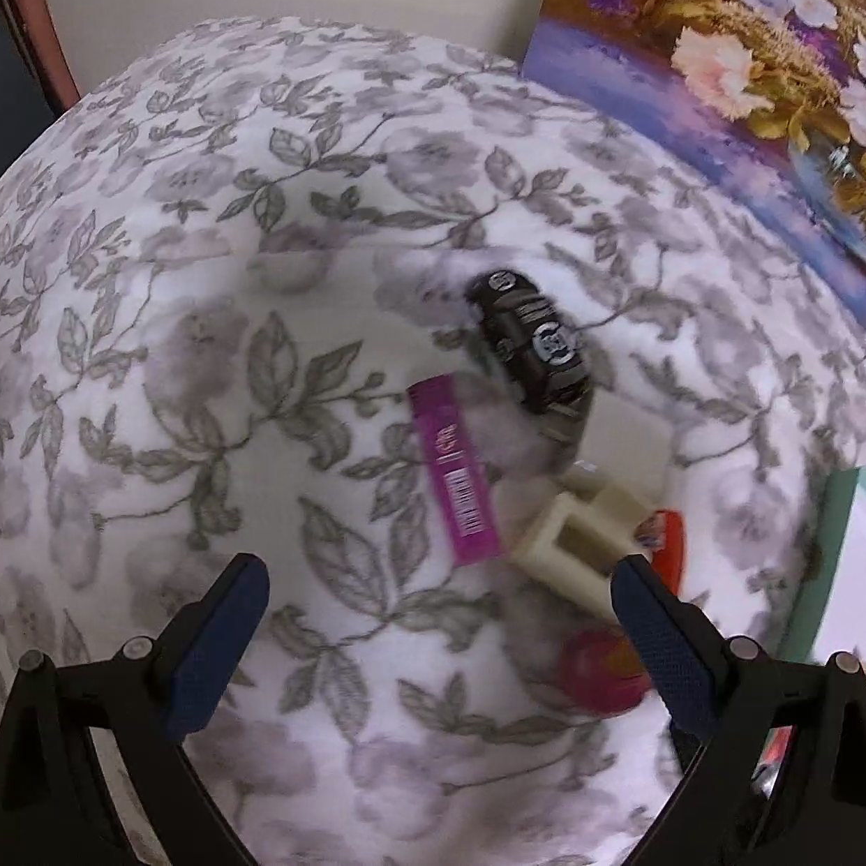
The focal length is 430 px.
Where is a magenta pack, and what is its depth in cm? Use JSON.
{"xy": [456, 474], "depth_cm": 17.5}
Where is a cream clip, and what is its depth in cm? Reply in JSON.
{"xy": [572, 539], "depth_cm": 16.2}
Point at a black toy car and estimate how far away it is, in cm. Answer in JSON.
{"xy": [532, 350], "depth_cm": 17.6}
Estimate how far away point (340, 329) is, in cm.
19.8
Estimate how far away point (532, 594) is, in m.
0.175
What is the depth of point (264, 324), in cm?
19.5
